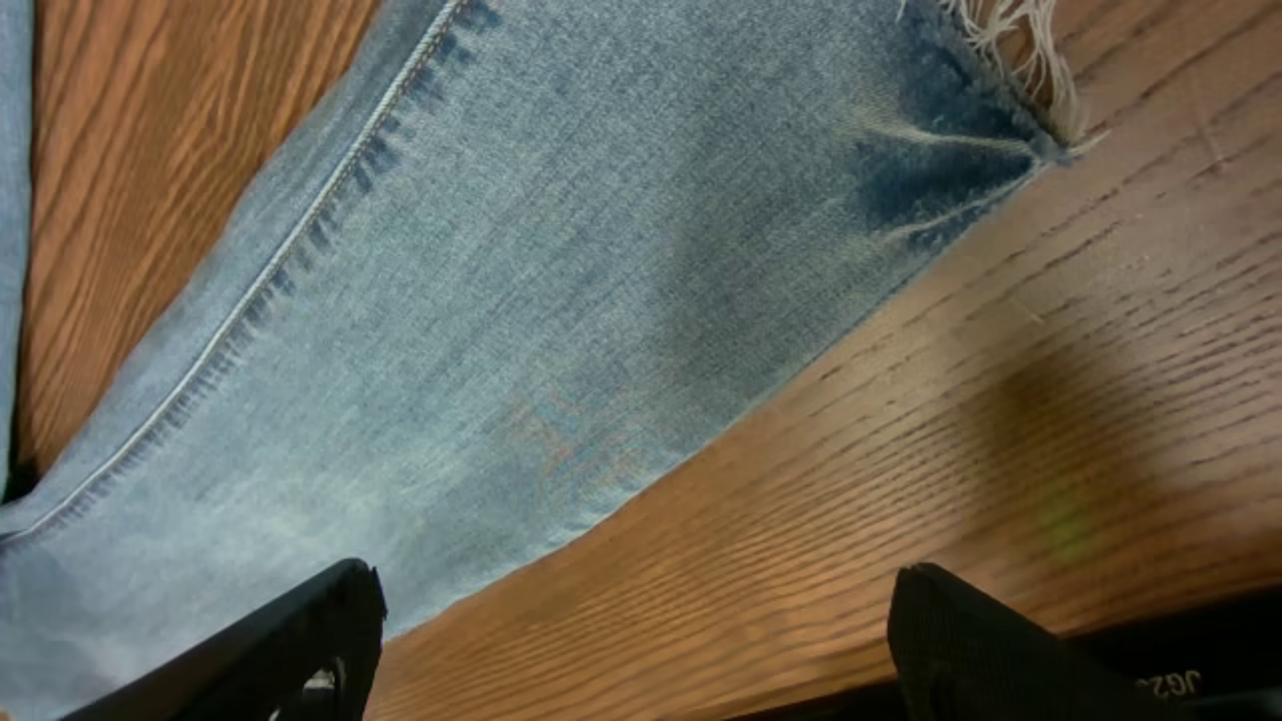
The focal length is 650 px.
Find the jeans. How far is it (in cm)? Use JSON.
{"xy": [603, 197], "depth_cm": 16.8}
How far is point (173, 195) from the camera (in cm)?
21.2
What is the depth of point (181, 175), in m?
0.21
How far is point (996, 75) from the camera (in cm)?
12.3
